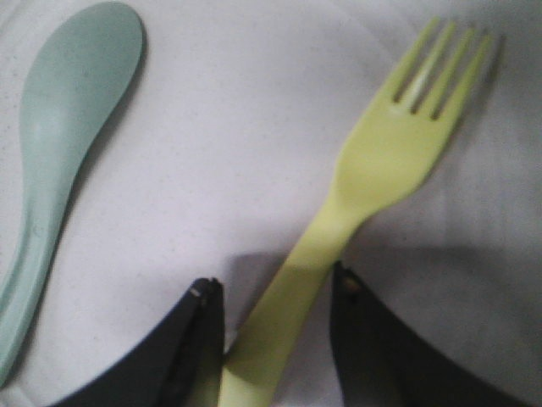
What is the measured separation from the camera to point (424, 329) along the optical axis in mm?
121

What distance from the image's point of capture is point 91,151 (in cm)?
15.5

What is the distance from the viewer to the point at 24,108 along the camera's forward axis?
153 millimetres

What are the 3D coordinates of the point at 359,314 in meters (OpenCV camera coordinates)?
(0.020, 0.026, 0.090)

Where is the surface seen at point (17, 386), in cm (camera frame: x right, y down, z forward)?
(-9.2, 7.1, 15.4)

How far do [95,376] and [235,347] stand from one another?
2.52 inches

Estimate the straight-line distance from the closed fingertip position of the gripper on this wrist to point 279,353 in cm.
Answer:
1.8

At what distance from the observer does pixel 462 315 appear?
11.8 cm

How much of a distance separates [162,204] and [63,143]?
39 millimetres

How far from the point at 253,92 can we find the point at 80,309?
0.102 meters

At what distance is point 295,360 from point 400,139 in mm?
75

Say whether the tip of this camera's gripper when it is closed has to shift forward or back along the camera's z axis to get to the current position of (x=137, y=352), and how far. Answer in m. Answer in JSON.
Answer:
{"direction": "back", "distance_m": 0.039}

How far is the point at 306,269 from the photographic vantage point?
0.409 feet

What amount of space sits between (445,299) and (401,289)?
12mm

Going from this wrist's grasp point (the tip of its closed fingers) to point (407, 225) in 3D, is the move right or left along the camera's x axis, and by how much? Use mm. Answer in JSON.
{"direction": "right", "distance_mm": 39}

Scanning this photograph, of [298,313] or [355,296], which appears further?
[298,313]

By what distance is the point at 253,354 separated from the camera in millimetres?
126

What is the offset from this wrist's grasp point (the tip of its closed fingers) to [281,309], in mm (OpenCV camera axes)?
(1, 3, 9)

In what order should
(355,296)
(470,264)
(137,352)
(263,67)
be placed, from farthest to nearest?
(263,67), (470,264), (355,296), (137,352)

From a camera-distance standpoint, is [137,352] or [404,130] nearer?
[137,352]

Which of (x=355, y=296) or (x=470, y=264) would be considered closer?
(x=355, y=296)

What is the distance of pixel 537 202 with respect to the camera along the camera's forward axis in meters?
0.115

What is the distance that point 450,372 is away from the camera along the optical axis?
0.224 feet

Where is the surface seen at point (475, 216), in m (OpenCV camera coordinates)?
(0.060, 0.007, 0.121)

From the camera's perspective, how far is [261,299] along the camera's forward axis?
12.8cm

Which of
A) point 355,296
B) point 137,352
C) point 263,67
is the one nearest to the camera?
point 137,352

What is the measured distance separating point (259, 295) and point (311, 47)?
84 millimetres
